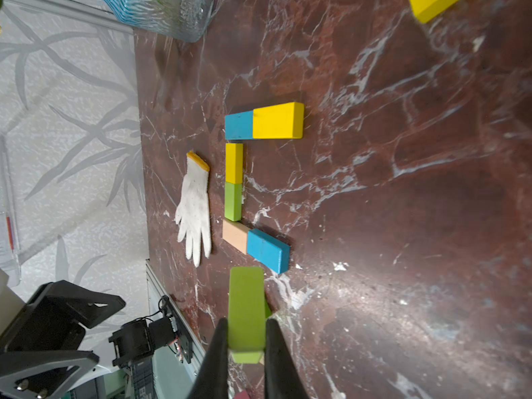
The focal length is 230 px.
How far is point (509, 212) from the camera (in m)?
0.121
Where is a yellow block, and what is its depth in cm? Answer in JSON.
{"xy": [276, 120], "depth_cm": 22.9}
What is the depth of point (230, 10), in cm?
29.2
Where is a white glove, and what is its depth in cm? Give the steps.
Pixel: (191, 215)
Endpoints: (191, 151), (193, 261)
Span in the image = sqrt((193 - 191)^2 + (261 - 151)^2) = 110 px
Physical span ≈ 20.9 cm
Distance from the camera = focal length * physical span / span in the image = 230 * 20.9 / 110 = 43.7 cm
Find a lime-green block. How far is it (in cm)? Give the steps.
Pixel: (247, 316)
Endpoints: (228, 315), (265, 315)
Span in the image = 265 - 228 = 37 px
Physical span ≈ 1.5 cm
Distance from the camera = focal length * physical span / span in the image = 230 * 1.5 / 37 = 9.3 cm
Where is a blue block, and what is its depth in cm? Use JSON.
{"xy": [265, 248], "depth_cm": 26.6}
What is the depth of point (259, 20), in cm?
25.3
